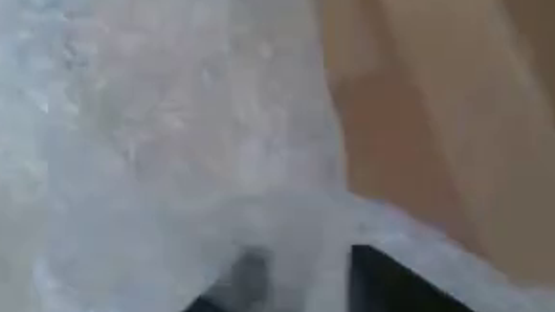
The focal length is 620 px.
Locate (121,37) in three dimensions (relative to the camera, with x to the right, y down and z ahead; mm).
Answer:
(-55, -42, 219)

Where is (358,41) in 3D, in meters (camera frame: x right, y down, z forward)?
(0.030, -0.042, 0.230)

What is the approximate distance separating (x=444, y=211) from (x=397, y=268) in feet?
0.41

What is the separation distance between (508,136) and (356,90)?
0.06 metres

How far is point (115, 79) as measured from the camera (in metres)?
0.21

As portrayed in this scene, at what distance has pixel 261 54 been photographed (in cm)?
22.2

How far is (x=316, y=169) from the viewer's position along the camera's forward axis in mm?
213

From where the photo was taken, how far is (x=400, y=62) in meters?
0.23

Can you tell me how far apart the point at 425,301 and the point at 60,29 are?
180 millimetres

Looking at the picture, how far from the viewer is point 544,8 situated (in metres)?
0.23

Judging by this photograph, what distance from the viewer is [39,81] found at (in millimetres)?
213

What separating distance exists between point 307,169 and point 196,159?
0.04 m

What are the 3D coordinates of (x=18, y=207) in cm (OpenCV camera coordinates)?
(-8.5, 1.7, 20.1)

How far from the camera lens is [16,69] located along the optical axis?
0.21 metres

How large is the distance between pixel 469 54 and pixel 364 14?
4.1 centimetres

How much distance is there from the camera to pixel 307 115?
0.22 m

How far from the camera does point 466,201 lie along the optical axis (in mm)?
215

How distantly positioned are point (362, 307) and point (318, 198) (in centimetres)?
11.6
